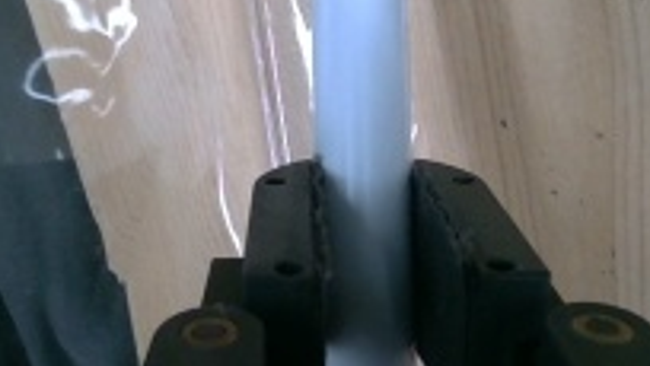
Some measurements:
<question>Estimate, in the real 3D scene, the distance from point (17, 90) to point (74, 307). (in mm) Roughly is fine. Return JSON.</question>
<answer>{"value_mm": 70}</answer>
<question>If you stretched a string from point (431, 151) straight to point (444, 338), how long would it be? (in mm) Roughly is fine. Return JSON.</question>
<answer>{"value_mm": 79}</answer>
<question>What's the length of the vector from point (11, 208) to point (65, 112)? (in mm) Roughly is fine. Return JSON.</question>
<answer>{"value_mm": 47}</answer>
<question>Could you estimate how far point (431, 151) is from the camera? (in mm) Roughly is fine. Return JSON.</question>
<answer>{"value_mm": 159}</answer>
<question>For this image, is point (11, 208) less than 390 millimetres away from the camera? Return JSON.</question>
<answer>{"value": true}</answer>
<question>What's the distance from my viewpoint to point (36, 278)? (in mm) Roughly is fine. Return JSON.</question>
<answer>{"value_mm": 214}</answer>
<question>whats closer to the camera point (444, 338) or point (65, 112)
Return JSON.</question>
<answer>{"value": "point (444, 338)"}</answer>
